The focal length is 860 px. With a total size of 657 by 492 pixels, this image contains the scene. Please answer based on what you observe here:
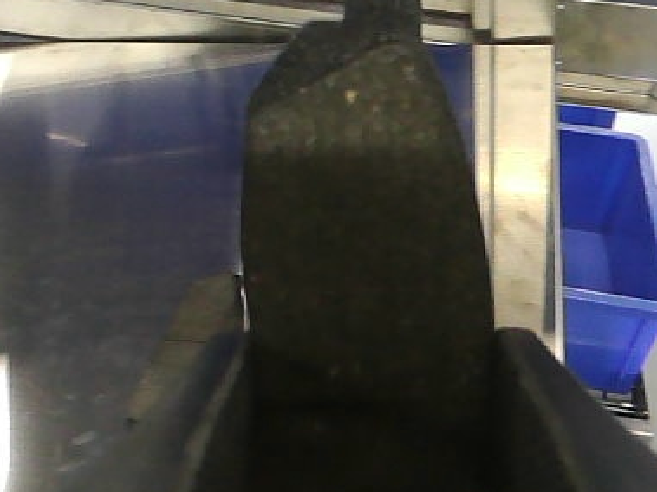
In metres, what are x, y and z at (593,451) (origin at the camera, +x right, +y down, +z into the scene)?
(0.027, 0.021, 0.088)

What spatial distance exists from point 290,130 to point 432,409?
0.138 ft

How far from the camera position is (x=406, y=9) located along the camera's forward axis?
4.87 inches

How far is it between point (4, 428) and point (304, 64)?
0.347 meters

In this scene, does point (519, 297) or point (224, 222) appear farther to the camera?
point (224, 222)

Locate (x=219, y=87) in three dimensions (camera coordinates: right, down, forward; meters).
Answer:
(-0.080, -0.117, 0.624)

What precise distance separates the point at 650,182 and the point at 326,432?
1138 mm

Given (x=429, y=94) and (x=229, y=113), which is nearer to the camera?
(x=429, y=94)

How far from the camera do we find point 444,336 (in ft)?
0.372

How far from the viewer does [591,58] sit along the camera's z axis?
0.691m

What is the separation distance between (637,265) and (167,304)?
84.5cm

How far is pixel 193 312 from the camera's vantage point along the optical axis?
17.22 inches

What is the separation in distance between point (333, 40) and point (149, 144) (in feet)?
1.568

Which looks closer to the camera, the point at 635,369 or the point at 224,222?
the point at 224,222

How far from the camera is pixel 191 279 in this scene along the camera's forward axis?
471mm

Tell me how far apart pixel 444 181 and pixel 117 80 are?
575 millimetres

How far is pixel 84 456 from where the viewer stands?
395 mm

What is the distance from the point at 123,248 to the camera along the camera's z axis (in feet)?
1.634

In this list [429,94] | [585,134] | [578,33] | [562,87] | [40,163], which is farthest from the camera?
[585,134]

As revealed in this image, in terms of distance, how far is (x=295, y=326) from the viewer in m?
0.115

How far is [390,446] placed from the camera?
0.388 ft

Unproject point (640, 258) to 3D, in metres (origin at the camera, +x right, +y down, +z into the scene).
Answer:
(0.417, 0.018, 1.130)

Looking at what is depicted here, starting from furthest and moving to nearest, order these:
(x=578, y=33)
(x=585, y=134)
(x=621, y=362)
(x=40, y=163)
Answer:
1. (x=585, y=134)
2. (x=621, y=362)
3. (x=578, y=33)
4. (x=40, y=163)
